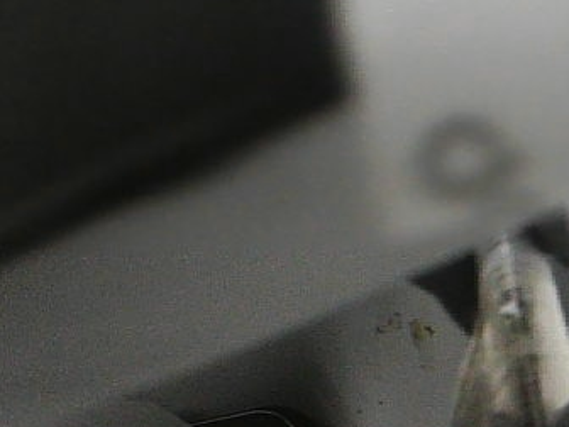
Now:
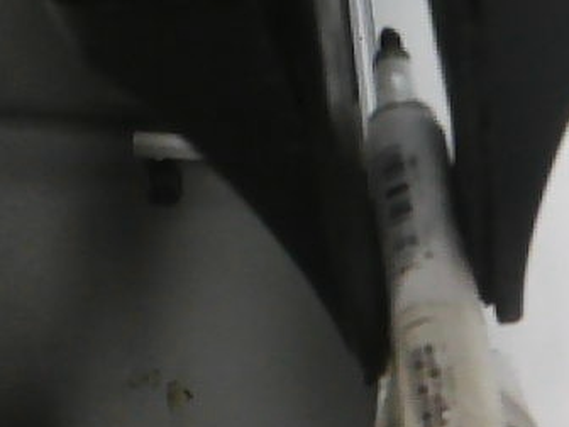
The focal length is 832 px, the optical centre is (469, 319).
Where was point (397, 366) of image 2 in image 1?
moved
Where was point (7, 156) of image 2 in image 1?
hidden
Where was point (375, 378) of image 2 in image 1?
moved
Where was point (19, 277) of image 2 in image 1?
hidden
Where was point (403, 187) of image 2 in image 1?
moved
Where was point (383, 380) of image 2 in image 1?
moved
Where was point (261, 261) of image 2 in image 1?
hidden
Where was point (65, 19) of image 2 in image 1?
moved
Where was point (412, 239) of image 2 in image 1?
moved
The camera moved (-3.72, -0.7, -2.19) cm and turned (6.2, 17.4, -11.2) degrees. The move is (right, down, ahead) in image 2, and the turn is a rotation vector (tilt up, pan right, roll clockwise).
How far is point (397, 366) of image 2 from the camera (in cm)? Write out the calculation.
Same point in image 1: it moved, so can't triangulate
Depth ≈ 12.8 cm
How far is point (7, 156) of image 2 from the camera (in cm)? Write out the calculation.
Same point in image 1: hidden, so can't triangulate
Depth ≈ 109.9 cm
